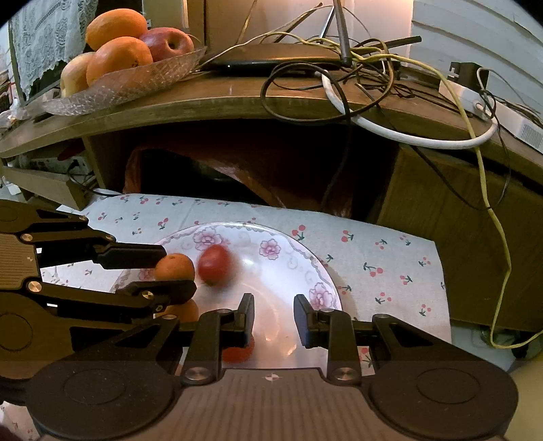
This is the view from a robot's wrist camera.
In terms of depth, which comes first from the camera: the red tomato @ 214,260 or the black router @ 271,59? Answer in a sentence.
The nearer to the camera, of the red tomato @ 214,260 and the black router @ 271,59, is the red tomato.
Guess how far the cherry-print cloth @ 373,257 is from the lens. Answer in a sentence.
Relative to the camera, the cherry-print cloth @ 373,257 sits at a depth of 22.1 cm.
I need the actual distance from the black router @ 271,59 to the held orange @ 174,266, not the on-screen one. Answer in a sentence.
A straight line from the black router @ 271,59 to the held orange @ 174,266 would be 26.7 cm long.
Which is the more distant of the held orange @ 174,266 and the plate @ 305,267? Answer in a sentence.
Seen from the camera, of the held orange @ 174,266 and the plate @ 305,267 the further one is the plate.
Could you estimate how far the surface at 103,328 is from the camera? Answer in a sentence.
Relative to the camera, the surface at 103,328 sits at a depth of 8.1 cm.
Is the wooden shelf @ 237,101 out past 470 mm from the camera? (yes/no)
no
